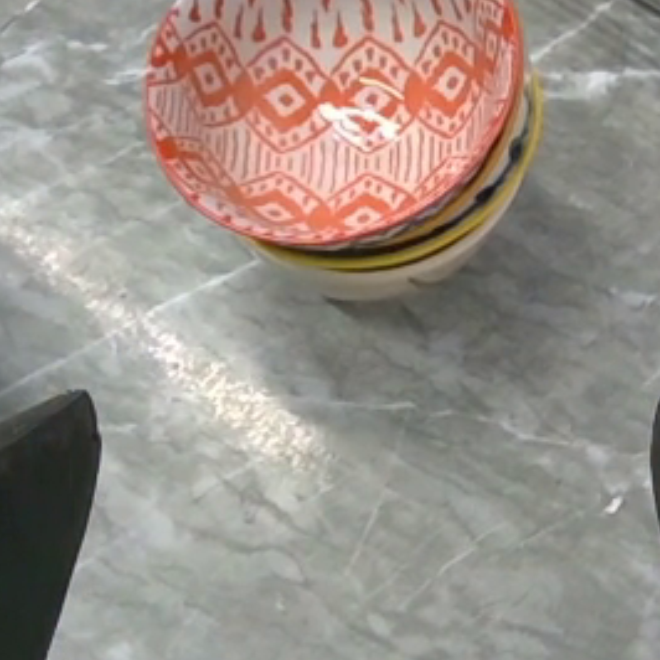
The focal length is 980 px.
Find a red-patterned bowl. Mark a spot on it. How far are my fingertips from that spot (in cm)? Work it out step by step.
Where the fingertips would meet: at (367, 421), depth ≈ 14.9 cm
Red-patterned bowl: at (338, 63), depth ≈ 34.7 cm
Ahead = object depth − fingertip depth = 34.7 − 14.9 = 19.8 cm
Right of the fingertips ≈ -1.8 cm
Down from the fingertips ≈ -10.3 cm
Distance = √(ahead² + right² + down²) = √(19.8² + (-1.8)² + (-10.3)²) = 22.4 cm
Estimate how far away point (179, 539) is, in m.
0.356
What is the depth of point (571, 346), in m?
0.385
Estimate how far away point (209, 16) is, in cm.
32.3
